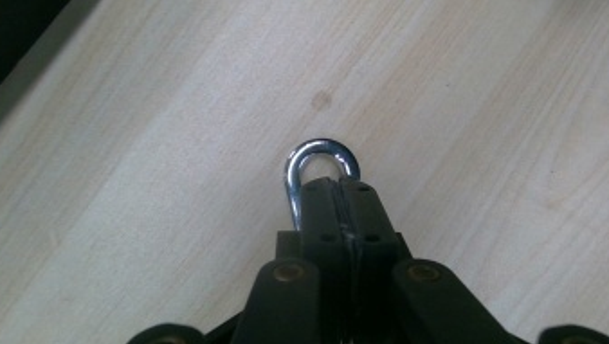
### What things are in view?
A black gripper, a shiny curved metal piece and a light wood-grain surface are in view, with a dark area in the top left corner.

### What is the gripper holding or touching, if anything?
The gripper's jaws appear to be closed on a shiny, curved metal piece.

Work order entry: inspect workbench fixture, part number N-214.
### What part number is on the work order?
The part number on the work order is N-214.

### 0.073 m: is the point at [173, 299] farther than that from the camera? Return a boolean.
True

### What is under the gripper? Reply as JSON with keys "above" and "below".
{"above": "gripper", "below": "light wood-grain surface"}

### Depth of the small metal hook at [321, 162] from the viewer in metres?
0.125 m

